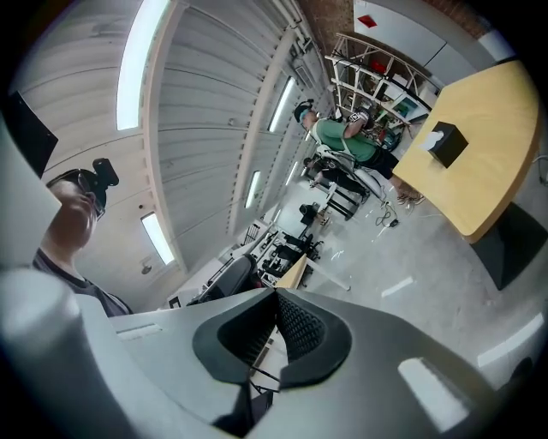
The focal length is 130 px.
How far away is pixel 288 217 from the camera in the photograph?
4.66m

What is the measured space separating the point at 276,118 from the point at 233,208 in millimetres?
2535

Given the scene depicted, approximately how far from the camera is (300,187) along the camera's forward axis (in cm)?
450.3

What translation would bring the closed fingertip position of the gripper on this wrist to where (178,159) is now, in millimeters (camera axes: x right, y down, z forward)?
(-1365, -961, 1391)

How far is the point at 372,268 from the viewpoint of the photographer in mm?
1239

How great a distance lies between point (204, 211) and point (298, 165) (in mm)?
3732

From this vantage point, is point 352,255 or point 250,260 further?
point 352,255

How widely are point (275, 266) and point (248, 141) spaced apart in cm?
333.6

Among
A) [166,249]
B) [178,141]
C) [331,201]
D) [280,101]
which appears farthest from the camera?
[331,201]

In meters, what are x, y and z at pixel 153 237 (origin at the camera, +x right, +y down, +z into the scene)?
(-1.632, 0.196, 1.373)

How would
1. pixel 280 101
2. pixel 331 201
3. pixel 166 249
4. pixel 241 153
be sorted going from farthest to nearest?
pixel 331 201 > pixel 241 153 > pixel 280 101 > pixel 166 249

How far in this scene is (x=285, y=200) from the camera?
4.70 m

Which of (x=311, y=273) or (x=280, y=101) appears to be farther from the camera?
(x=311, y=273)

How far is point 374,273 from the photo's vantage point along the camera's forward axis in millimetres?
1169

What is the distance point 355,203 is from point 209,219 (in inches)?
142.63

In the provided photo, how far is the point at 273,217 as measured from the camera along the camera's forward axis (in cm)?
474.8

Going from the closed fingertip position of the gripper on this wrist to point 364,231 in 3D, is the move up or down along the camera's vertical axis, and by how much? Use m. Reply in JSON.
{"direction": "down", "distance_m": 0.103}

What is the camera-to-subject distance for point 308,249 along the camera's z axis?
3993 millimetres

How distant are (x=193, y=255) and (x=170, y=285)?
101.6 centimetres

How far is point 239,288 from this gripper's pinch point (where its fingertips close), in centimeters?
8.7

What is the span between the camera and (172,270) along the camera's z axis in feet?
8.61

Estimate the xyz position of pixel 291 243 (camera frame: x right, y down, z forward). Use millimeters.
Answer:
(559, 706, 4220)

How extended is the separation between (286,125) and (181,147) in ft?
10.35

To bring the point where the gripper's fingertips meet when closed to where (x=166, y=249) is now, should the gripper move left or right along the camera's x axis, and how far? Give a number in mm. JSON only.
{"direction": "left", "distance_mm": 1719}

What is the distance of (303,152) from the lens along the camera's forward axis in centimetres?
464.6

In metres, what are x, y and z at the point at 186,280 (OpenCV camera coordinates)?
(-2.508, 1.653, 3.090)

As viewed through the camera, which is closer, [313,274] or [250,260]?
[250,260]
